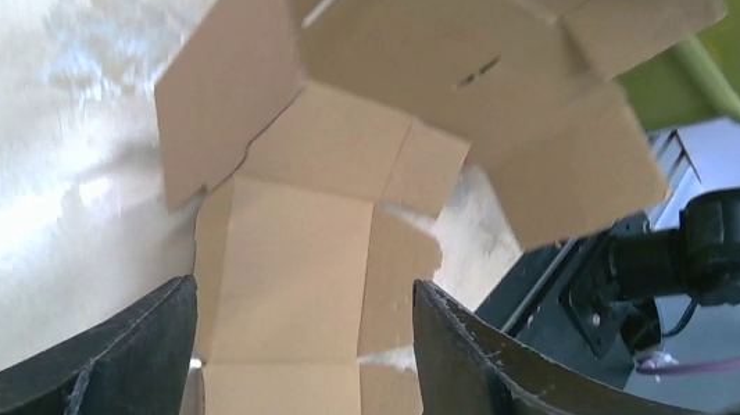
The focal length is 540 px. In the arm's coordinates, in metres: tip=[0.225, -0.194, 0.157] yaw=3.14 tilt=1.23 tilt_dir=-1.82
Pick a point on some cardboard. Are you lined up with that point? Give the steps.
Cardboard: pixel (365, 57)
Spot straight below the gripper: (141, 326)
Gap right in the picture ~ 0.070 m
Gap up in the picture ~ 0.128 m
Picture right, in the arm's axes = (cos(yaw), sin(yaw)) = (cos(3.14), sin(3.14)) = (-1.000, 0.002)
Picture up, in the arm's axes = (-sin(yaw), cos(yaw)) = (-0.002, -1.000)
Move = gap right * picture right + gap up * picture up = 0.070 * (-1.000, 0.002) + 0.128 * (-0.002, -1.000) = (-0.070, -0.128) m
Goal = tip + move = (0.225, -0.194) + (-0.070, -0.128) = (0.155, -0.322) m
Distance to move = sqrt((-0.070)**2 + (-0.128)**2) = 0.146 m
Lined up (within 0.02 m)? 0.146 >= 0.02, so no
